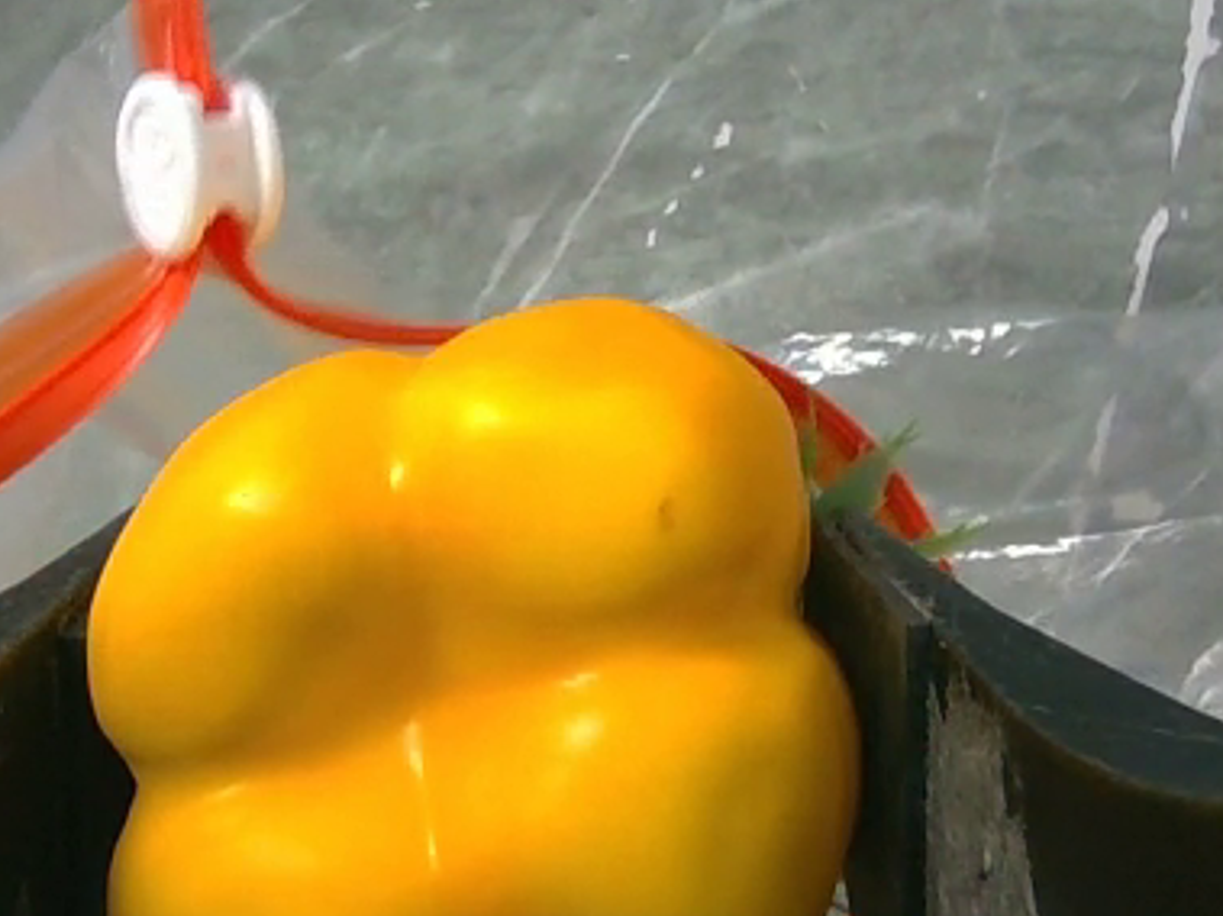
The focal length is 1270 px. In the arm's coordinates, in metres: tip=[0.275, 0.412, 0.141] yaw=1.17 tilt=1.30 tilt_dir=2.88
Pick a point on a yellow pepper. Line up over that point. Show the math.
Yellow pepper: at (475, 711)
Where the gripper would land: (832, 680)
Error right in the picture ~ 0.017 m (measured in the arm's xy plane; from this camera angle, the point appears left of the landing spot)
Error up in the picture ~ -0.028 m
Picture right, in the arm's axes = (cos(yaw), sin(yaw)) = (cos(1.17), sin(1.17)) = (0.390, 0.921)
Picture up, in the arm's axes = (-sin(yaw), cos(yaw)) = (-0.921, 0.390)
Move = error right * picture right + error up * picture up = 0.017 * (0.390, 0.921) + (-0.028) * (-0.921, 0.390) = (0.032, 0.005) m
Target = tip + move = (0.275, 0.412) + (0.032, 0.005) = (0.307, 0.417) m
Length of the move = sqrt(0.032**2 + 0.005**2) = 0.032 m
Lined up to begin with (within 0.02 m)? 0.032 >= 0.02, so no
